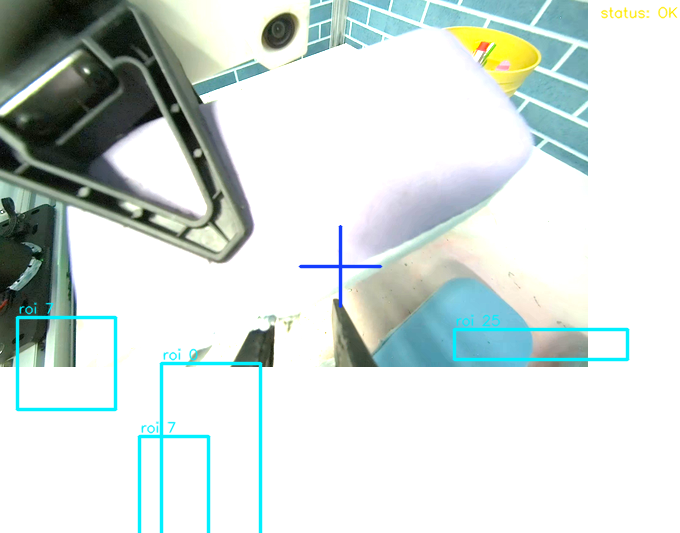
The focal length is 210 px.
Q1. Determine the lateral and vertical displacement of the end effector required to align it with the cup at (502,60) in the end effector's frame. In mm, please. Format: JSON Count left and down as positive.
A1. {"left_mm": -265, "down_mm": -110}

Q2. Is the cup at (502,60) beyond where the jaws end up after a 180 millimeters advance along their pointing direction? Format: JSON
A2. {"value": true}

